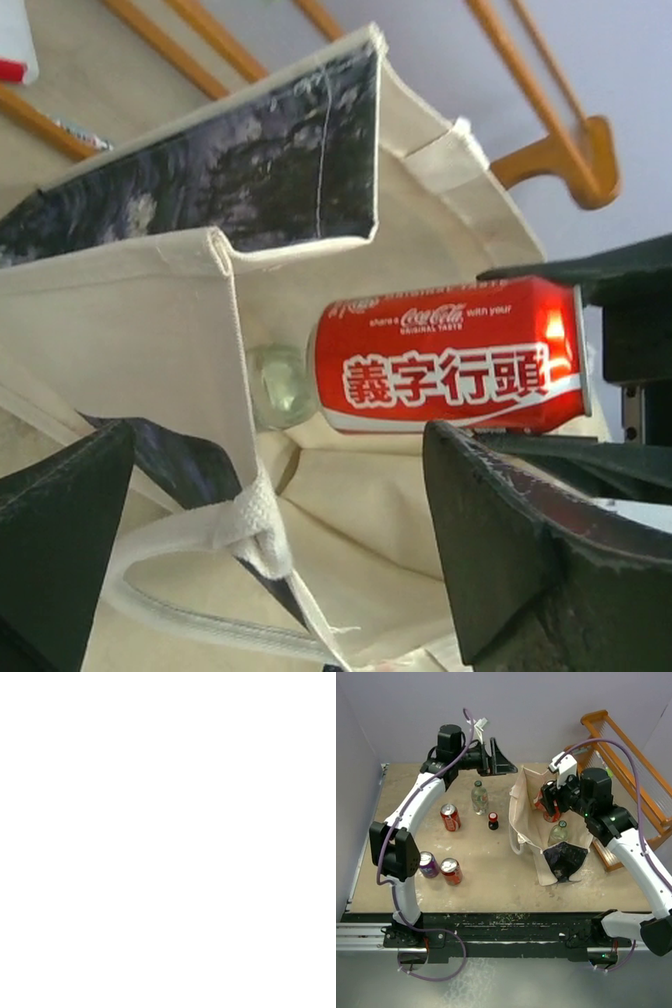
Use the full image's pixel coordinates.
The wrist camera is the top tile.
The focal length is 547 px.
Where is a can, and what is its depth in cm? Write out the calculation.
Location: (448, 369)
Endpoints: (312, 372), (581, 350)
Span in the image = √((581 - 312)² + (372 - 350)²) = 270 px
Actual span ≈ 10.7 cm
Distance = focal length · actual span / span in the image = 547 · 10.7 / 270 = 21.7 cm
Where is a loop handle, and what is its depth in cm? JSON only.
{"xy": [252, 525], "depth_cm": 16.5}
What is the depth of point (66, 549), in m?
0.104
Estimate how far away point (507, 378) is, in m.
0.205
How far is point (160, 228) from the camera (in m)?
0.291
